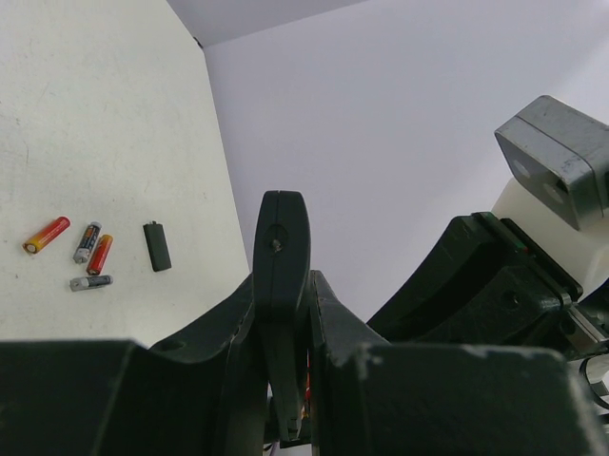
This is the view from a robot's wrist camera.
Question: Of the spot at pixel column 111, row 221 and the spot at pixel column 456, row 285, which sits deeper in the scene?
Answer: The more distant is the spot at pixel column 111, row 221.

Question: Of the spot at pixel column 396, row 16 and the back cover at column 158, row 247, which sits deeper in the scene?
Answer: The more distant is the spot at pixel column 396, row 16.

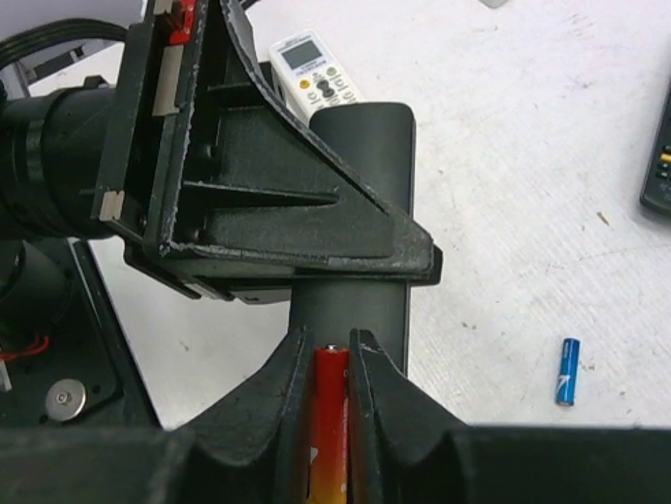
Question: Of the remote at column 378, row 143 and the blue battery at column 567, row 371, which sits deeper in the scene?
Answer: The more distant is the blue battery.

Question: Of the spot at pixel column 645, row 356 and the red-orange battery at column 329, row 426, which sits deeper in the scene?
Answer: The more distant is the spot at pixel column 645, row 356.

